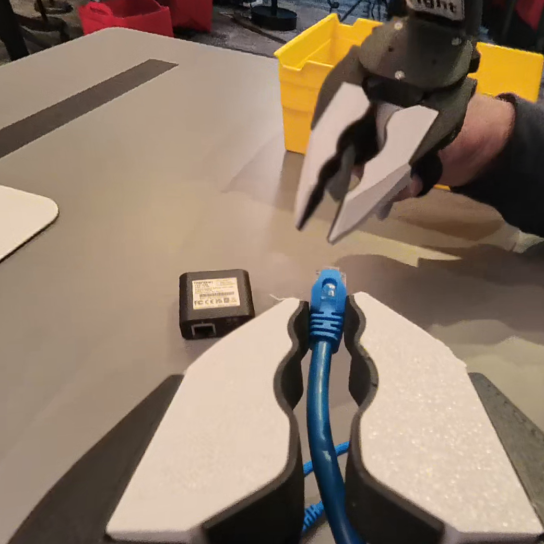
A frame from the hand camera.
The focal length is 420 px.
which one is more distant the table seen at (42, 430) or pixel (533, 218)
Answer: pixel (533, 218)
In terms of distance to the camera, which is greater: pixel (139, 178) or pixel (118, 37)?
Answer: pixel (118, 37)
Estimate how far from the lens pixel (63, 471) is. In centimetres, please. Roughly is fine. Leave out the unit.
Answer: 24
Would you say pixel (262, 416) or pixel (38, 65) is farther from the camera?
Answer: pixel (38, 65)
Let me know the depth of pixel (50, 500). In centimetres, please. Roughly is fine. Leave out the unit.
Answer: 7
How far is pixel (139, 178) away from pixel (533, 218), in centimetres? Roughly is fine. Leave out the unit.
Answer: 38
